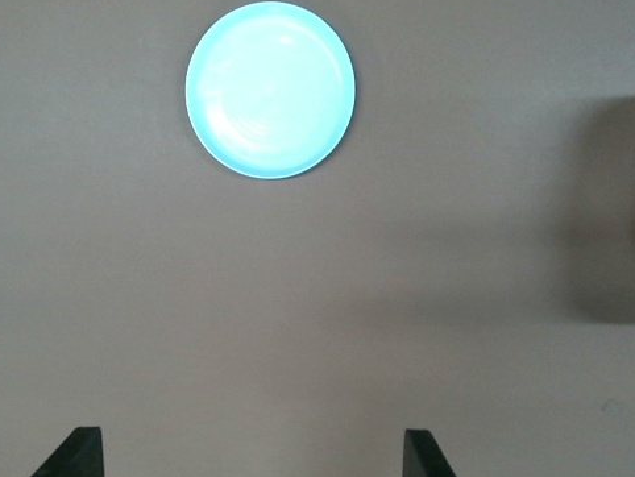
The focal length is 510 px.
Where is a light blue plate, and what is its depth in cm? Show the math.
Position in the image: (270, 74)
Opposite edges: (270, 1), (270, 178)
Size in the image = 178 - 1 = 177 px
Physical size ≈ 18.6 cm
Depth = focal length · physical size / size in the image = 510 · 18.6 / 177 = 53.6 cm
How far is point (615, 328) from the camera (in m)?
0.601
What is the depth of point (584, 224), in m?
0.581
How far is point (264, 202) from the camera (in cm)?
59.6
